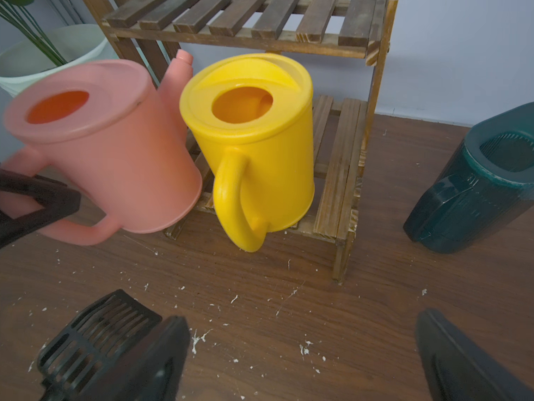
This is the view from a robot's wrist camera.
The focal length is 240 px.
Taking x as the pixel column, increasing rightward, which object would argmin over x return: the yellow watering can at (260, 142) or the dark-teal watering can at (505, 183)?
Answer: The yellow watering can
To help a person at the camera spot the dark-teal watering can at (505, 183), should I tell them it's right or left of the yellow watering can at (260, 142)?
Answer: Right
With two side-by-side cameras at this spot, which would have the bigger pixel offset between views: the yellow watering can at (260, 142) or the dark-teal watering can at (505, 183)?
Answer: The yellow watering can
